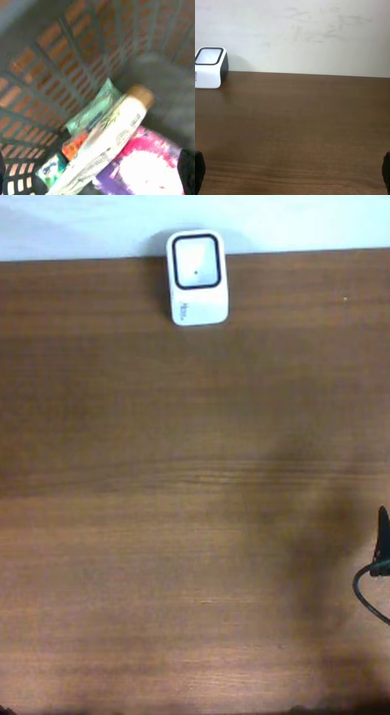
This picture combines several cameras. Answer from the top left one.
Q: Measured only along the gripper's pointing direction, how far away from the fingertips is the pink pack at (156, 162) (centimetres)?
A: Approximately 12.3cm.
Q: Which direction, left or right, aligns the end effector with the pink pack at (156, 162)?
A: Right.
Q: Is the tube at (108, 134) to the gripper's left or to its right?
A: Right.
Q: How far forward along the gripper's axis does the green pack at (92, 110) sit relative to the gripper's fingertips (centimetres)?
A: Approximately 19.8cm.
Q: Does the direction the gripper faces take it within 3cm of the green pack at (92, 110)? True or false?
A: False.
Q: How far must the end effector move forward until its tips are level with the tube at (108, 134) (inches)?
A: Approximately 5.3in.
